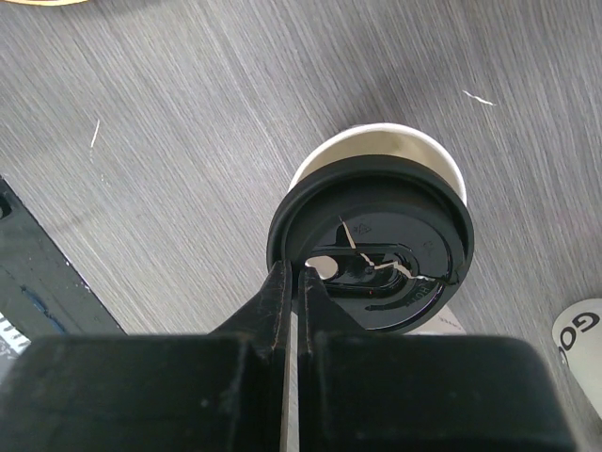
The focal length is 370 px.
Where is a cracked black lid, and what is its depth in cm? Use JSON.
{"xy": [383, 230], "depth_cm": 13.7}
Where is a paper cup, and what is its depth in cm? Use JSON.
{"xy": [578, 327], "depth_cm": 29.3}
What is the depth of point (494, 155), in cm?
27.2
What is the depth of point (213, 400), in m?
0.031
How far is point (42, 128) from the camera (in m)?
0.295
